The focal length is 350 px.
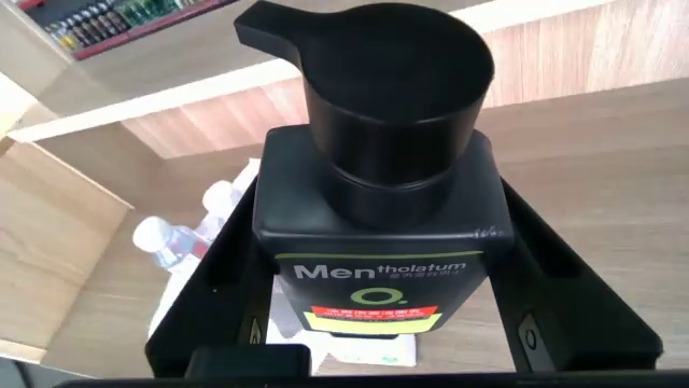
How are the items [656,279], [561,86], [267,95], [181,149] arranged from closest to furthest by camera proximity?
[656,279] → [561,86] → [267,95] → [181,149]

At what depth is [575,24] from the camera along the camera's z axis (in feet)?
1.23

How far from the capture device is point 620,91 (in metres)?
0.45

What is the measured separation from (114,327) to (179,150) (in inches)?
14.80

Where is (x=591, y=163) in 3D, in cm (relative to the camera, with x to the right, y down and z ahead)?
(31.1, -3.6, 42.3)

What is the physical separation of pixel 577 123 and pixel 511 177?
0.11 metres

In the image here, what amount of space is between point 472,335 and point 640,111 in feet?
1.15

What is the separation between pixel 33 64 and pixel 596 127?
916 millimetres

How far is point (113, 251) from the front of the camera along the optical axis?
70.8 centimetres

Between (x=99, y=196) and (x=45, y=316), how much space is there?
23.6 centimetres

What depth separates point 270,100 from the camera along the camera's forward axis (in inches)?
22.92

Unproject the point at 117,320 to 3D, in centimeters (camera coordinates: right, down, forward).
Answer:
(-38.6, 22.3, 60.2)

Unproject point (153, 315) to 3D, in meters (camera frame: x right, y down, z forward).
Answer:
(-0.308, 0.203, 0.574)

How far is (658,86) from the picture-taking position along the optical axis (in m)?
0.43

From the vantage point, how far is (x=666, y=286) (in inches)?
13.19

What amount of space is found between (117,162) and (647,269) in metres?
0.89

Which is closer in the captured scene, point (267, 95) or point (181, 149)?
point (267, 95)

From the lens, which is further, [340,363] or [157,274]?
[157,274]

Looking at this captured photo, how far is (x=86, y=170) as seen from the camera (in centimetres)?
68.5

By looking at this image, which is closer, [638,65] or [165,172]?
[638,65]

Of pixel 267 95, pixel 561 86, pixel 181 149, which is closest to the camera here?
pixel 561 86

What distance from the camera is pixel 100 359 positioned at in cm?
56.9

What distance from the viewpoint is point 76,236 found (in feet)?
2.21
